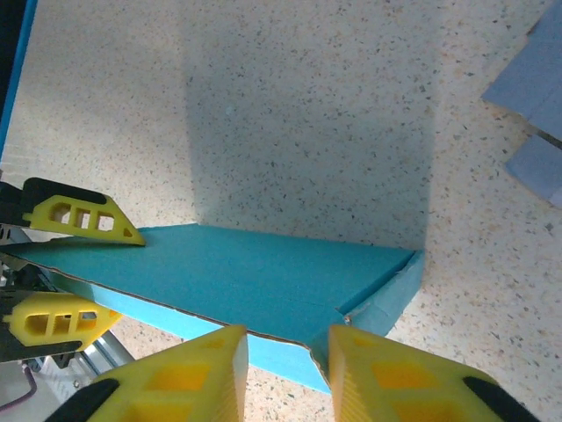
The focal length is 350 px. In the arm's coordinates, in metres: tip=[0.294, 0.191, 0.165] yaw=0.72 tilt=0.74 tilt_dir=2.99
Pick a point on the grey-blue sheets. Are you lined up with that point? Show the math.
Grey-blue sheets: pixel (537, 110)
Spot straight below the gripper: (304, 333)
Offset right in the picture ≈ 0.075 m
Offset up in the picture ≈ 0.096 m
Picture right, in the arm's axes = (cos(yaw), sin(yaw)) = (cos(0.72), sin(0.72)) = (0.752, 0.659)
Picture up, in the arm's axes = (-sin(yaw), cos(yaw)) = (-0.659, 0.752)
Move = offset right * picture right + offset up * picture up = 0.075 * (0.752, 0.659) + 0.096 * (-0.659, 0.752) = (-0.007, 0.122) m
Goal = tip + move = (0.294, 0.191) + (-0.007, 0.122) = (0.287, 0.313) m
Length of the move = sqrt((-0.007)^2 + 0.122^2) = 0.122 m
Lined up (within 0.02 m)? 0.122 >= 0.02, so no
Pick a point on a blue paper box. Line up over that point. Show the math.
Blue paper box: pixel (228, 272)
Spot straight below the gripper: (304, 333)
Offset right in the picture ≈ -0.065 m
Offset up in the picture ≈ 0.012 m
Picture right, in the arm's axes = (cos(yaw), sin(yaw)) = (cos(0.72), sin(0.72)) = (0.752, 0.659)
Picture up, in the arm's axes = (-sin(yaw), cos(yaw)) = (-0.659, 0.752)
Move = offset right * picture right + offset up * picture up = -0.065 * (0.752, 0.659) + 0.012 * (-0.659, 0.752) = (-0.057, -0.034) m
Goal = tip + move = (0.294, 0.191) + (-0.057, -0.034) = (0.237, 0.157) m
Length of the move = sqrt((-0.057)^2 + (-0.034)^2) = 0.066 m
Lined up before moving (within 0.02 m)? 0.066 >= 0.02, so no
